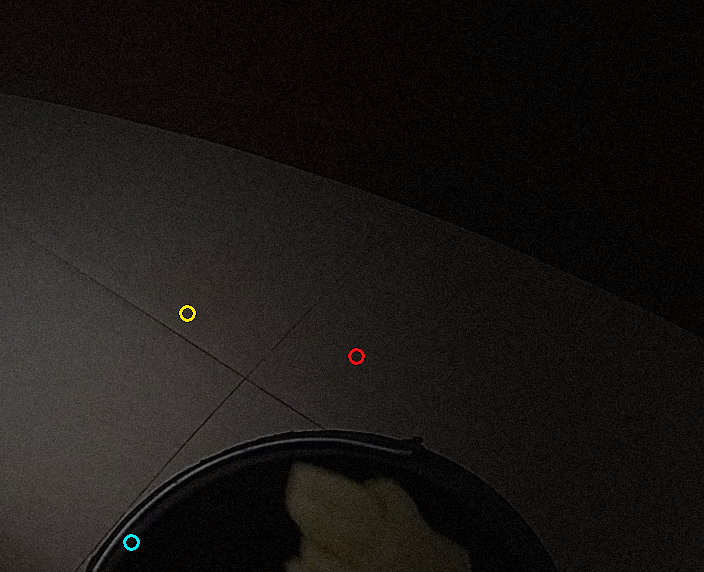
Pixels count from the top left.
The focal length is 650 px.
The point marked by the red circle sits 0.635 m from the camera.
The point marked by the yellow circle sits 0.733 m from the camera.
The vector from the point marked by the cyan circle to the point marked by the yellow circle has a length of 0.465 m.
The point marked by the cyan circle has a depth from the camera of 0.285 m.
